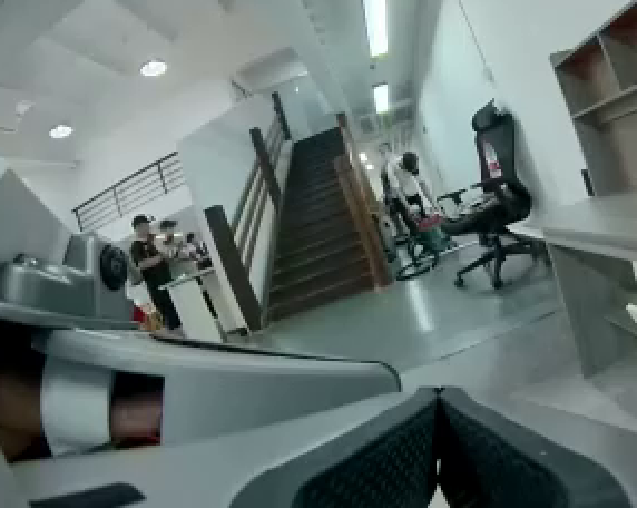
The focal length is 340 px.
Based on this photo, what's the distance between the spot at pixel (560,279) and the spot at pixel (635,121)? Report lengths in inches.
roughly 25.9 inches
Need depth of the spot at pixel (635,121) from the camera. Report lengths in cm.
roughly 73.6 centimeters
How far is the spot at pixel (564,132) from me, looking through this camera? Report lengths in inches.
roughly 48.0 inches
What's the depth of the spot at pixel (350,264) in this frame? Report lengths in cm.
roughly 349.3 centimeters
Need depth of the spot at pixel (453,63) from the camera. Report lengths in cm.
roughly 242.4 centimeters
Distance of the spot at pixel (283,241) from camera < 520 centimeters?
yes
